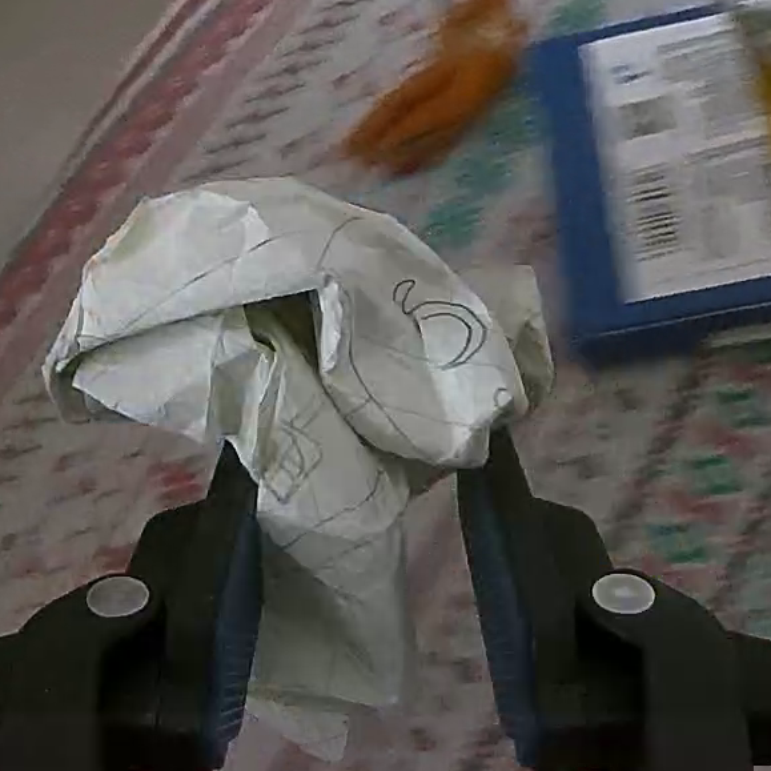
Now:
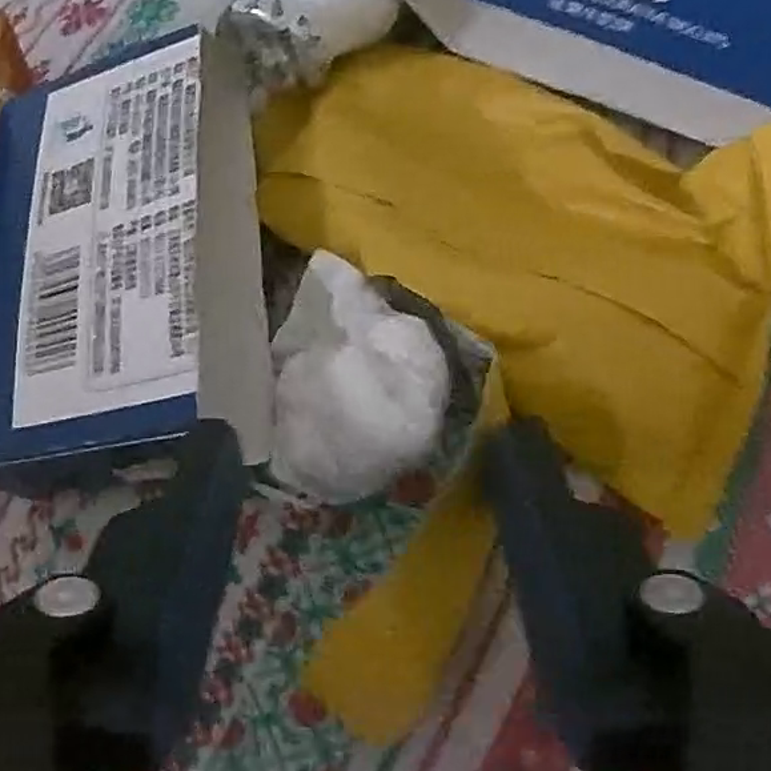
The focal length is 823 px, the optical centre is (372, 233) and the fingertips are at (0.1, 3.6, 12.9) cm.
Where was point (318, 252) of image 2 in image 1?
out of view
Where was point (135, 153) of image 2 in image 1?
[700, 97]
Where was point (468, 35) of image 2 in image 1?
out of view
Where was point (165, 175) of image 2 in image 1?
[734, 115]
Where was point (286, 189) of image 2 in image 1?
out of view
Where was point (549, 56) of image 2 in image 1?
out of view
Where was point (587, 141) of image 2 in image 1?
out of view
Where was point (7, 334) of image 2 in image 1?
[602, 230]
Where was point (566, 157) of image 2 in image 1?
out of view
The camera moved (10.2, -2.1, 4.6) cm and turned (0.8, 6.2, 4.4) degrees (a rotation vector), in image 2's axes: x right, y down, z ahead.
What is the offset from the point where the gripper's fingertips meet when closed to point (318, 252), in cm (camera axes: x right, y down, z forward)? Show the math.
In image 1: out of view, so can't triangulate
Depth ≈ 14.3 cm
Right of the camera = (x − centre x) × depth / focal length = (318 − 372) × 14.3 / 823 = -0.9 cm
Down from the camera = (y − centre y) × depth / focal length = (252 − 233) × 14.3 / 823 = 0.3 cm
From the fingertips = (right, down, depth) − fingertips = (-0.9, 0.3, 14.3) − (0.1, 3.6, 12.9) = (-1.0, -3.3, 1.4) cm
Between the fingers? no
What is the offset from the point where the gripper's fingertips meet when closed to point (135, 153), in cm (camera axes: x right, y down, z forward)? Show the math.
In image 1: (700, 97)
Lens distortion: noticeable, but triangulation still works here
Corrected for the turn = (700, 97) rotated by (-0.8, -6.2, -4.4) degrees = (590, 93)
Shift in x = 590 − 135 = 455 px
Pixels from centre = 590 − 372 = 218 px
Depth = (focal length × move right − pixels from centre × move ahead) / shift = (823 × 10.2 − 218 × 4.6) / 455 = (8394.6 − 1002.8) / 455 = 7391.8 / 455 = 16.2 cm
Right of the camera = (x − centre x) × depth / focal length = (135 − 372) × 16.2 / 823 = -4.7 cm
Down from the camera = (y − centre y) × depth / focal length = (153 − 233) × 16.2 / 823 = -1.6 cm
From the fingertips = (right, down, depth) − fingertips = (-4.7, -1.6, 16.2) − (0.1, 3.6, 12.9) = (-4.8, -5.2, 3.3) cm
Between the fingers? no
